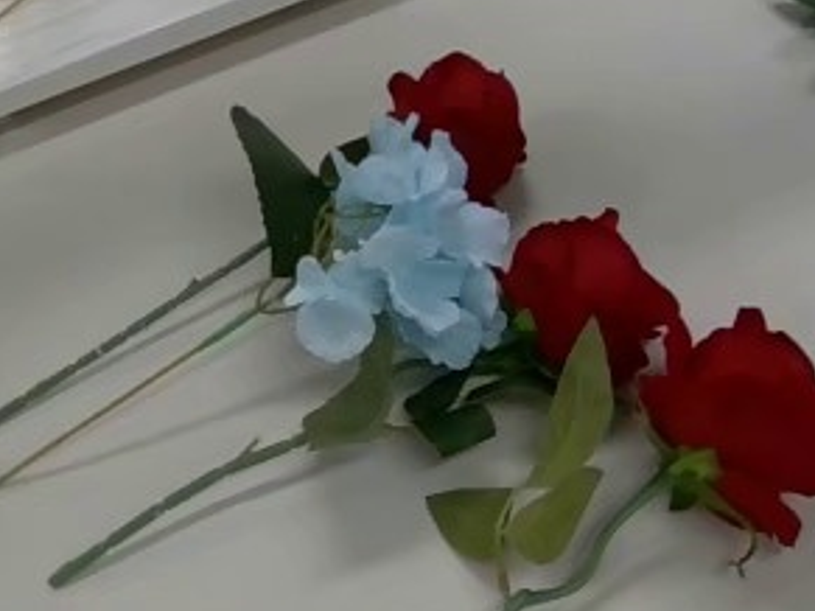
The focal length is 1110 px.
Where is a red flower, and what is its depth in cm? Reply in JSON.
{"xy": [768, 419], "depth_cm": 39.8}
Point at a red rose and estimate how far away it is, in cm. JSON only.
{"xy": [561, 281], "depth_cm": 48.4}
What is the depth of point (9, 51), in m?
0.843
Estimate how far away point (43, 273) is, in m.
0.667
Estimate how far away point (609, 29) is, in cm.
68.6
